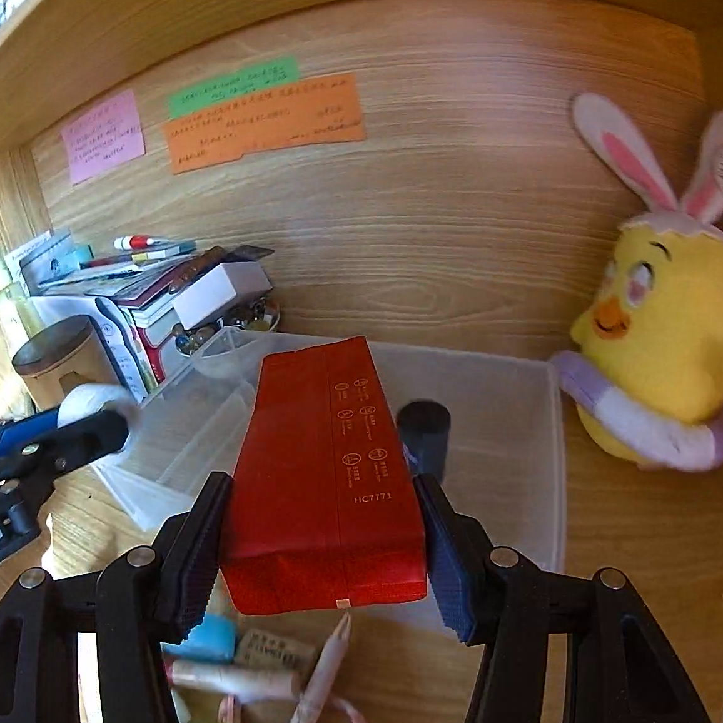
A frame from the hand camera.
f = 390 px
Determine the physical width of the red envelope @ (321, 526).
About 5.1cm.
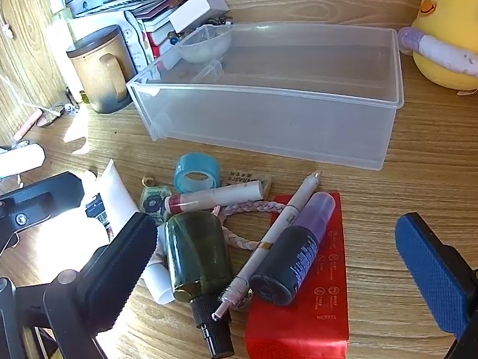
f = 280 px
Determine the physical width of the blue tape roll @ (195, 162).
About 3.8cm.
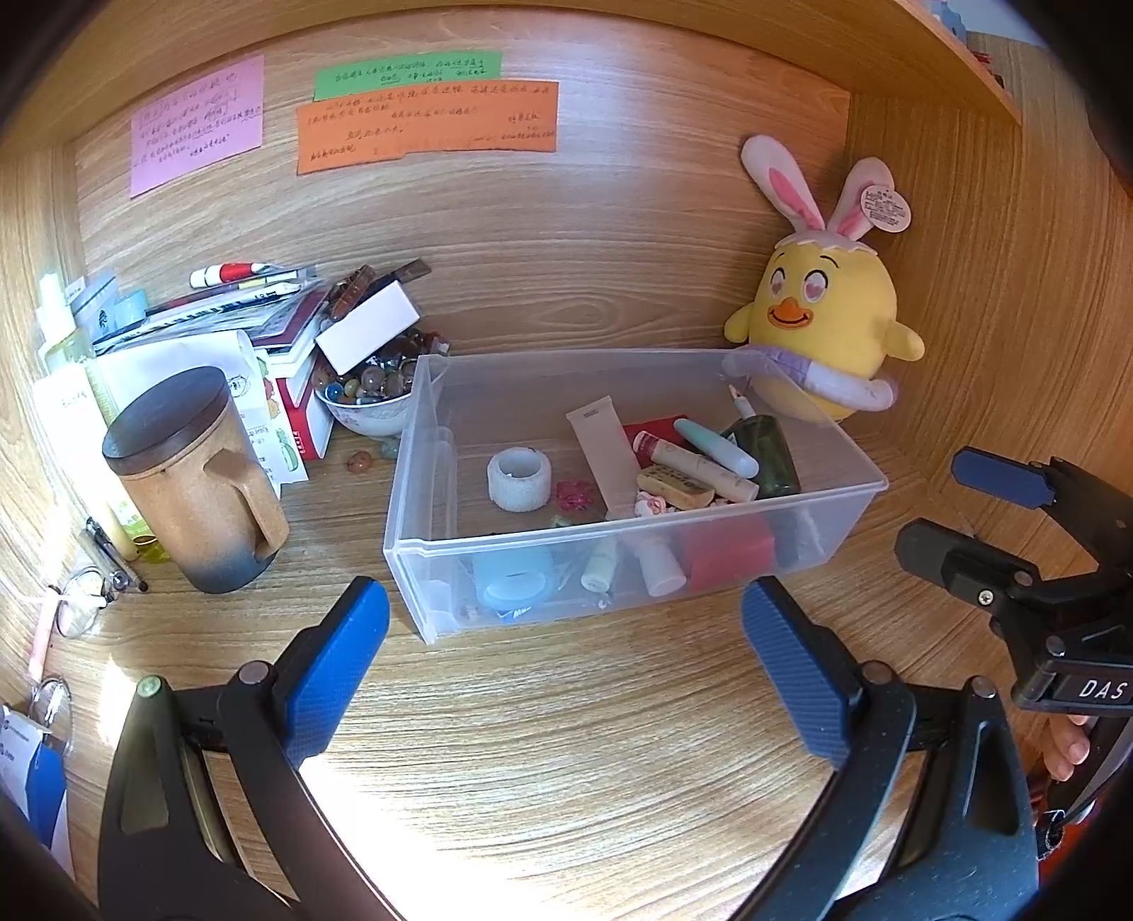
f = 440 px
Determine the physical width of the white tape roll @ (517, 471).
About 3.8cm.
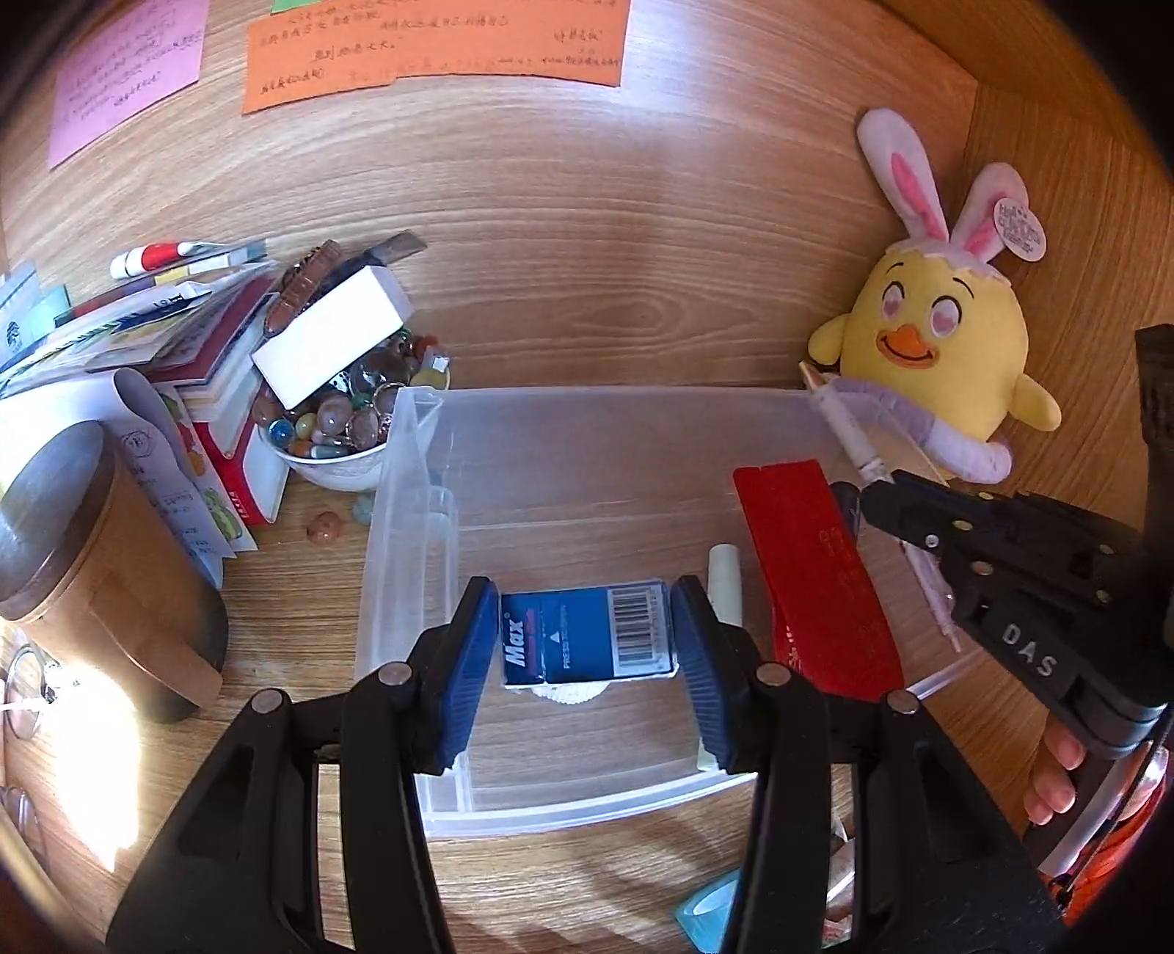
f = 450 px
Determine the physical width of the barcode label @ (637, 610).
About 1.3cm.
